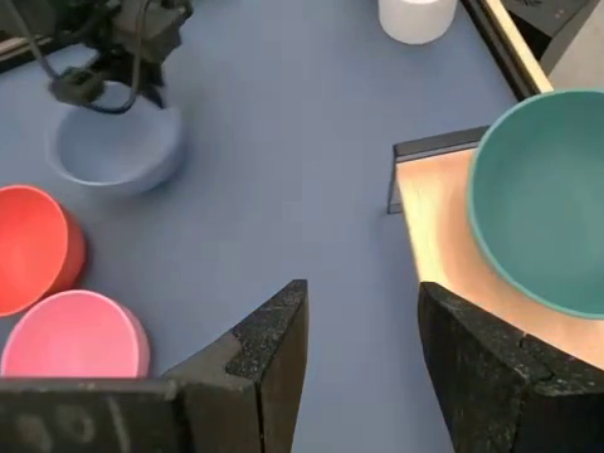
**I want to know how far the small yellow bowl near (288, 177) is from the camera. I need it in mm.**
I can't see the small yellow bowl here.

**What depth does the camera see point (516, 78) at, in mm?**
496 millimeters

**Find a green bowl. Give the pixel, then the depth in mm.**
(585, 200), 276 millimeters

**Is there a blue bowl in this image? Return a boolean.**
true

